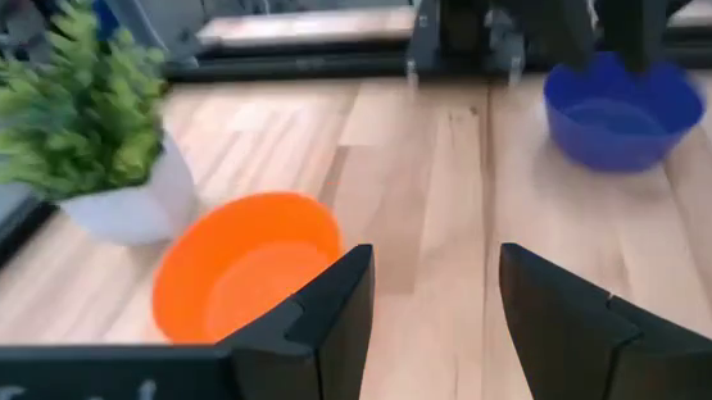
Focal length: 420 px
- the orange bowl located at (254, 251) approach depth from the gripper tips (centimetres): 18
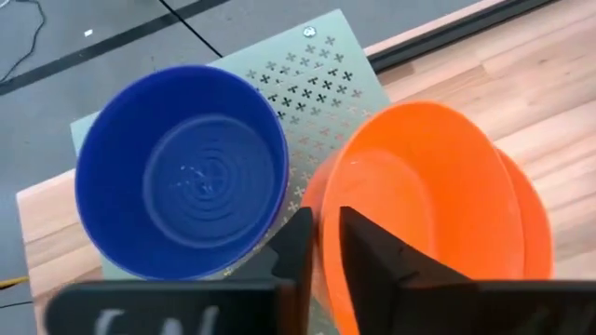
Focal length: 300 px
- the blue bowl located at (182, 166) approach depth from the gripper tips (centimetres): 10
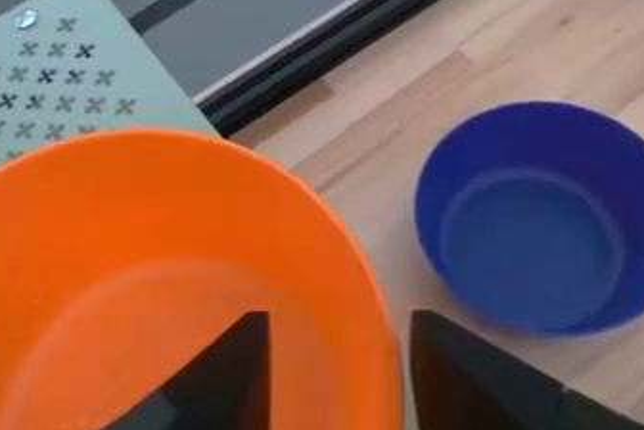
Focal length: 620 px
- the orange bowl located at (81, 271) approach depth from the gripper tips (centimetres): 6
